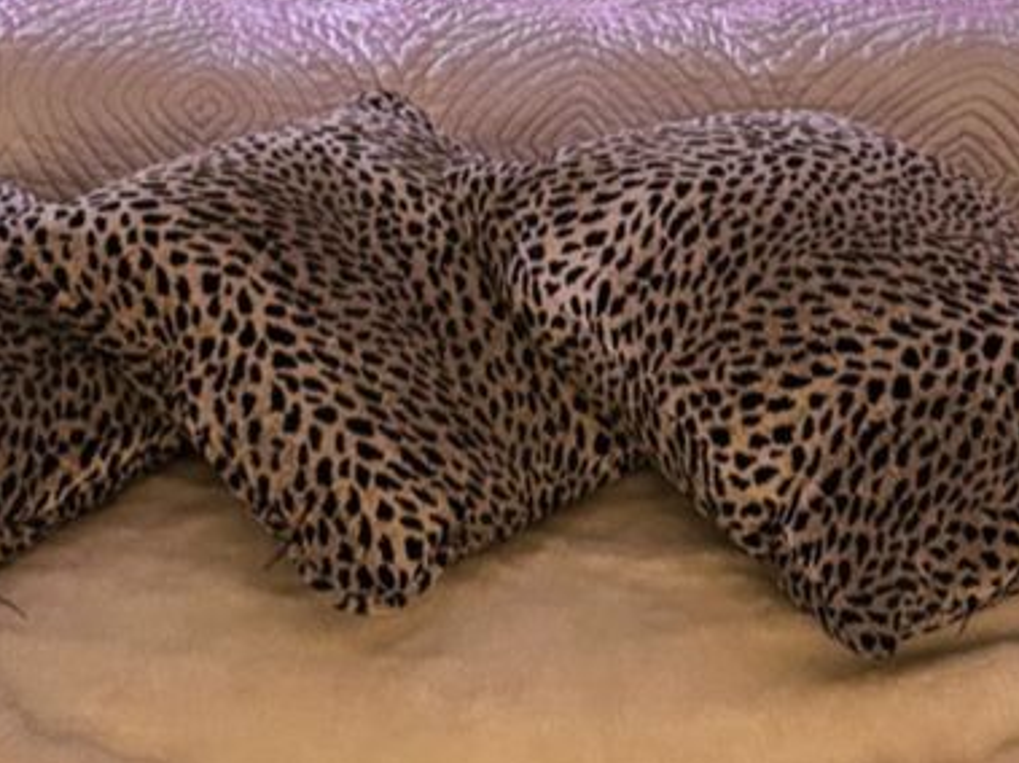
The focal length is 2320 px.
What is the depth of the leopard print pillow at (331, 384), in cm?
123.5
